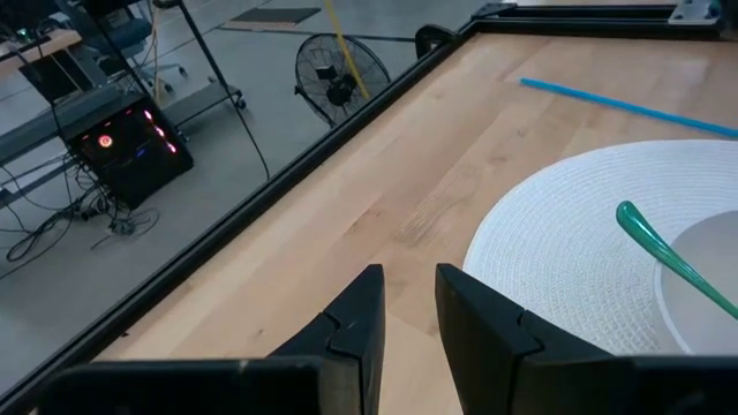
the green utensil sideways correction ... 0.131 meters right.
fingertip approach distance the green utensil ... 0.089 meters.
